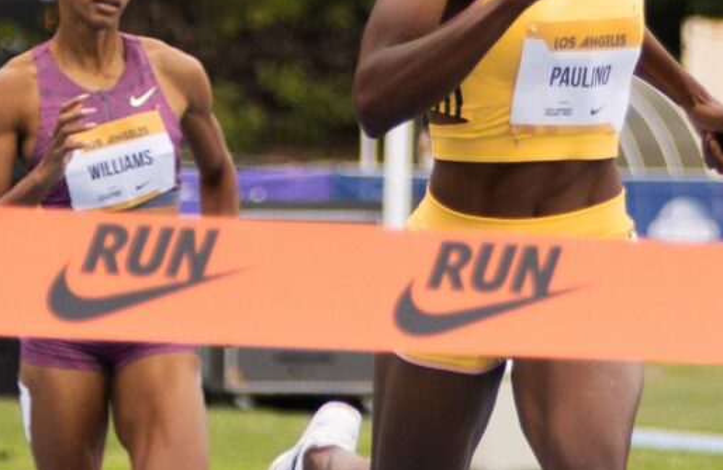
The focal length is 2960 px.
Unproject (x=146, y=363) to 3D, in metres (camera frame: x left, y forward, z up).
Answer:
(0.54, 7.52, -0.33)

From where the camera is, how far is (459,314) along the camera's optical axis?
5.87 meters

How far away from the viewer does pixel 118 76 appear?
780 centimetres

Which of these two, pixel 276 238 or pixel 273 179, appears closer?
pixel 276 238

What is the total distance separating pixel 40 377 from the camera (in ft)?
24.6

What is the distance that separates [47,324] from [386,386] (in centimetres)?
79

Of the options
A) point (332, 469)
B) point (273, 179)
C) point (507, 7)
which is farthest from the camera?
point (273, 179)

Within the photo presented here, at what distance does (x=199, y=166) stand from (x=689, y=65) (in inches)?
1368

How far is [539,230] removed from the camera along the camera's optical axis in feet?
20.0

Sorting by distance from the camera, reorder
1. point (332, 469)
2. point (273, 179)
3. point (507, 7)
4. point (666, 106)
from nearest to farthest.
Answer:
point (507, 7), point (332, 469), point (273, 179), point (666, 106)

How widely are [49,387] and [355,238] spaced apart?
1.85 metres

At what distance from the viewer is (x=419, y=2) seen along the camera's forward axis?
233 inches

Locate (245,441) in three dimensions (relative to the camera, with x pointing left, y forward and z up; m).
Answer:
(0.74, 19.06, -1.32)

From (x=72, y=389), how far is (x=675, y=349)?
207 centimetres

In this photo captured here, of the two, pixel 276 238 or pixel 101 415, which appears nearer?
pixel 276 238

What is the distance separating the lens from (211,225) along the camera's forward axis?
19.2 feet

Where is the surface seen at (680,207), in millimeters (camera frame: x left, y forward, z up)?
(-2945, 27327, 255)

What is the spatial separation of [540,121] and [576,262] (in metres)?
0.34

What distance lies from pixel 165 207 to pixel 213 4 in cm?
4510

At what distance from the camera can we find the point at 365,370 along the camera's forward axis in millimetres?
20734

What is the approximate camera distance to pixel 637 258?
19.4 ft

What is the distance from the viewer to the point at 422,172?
27788 mm

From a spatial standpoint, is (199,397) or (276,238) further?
(199,397)
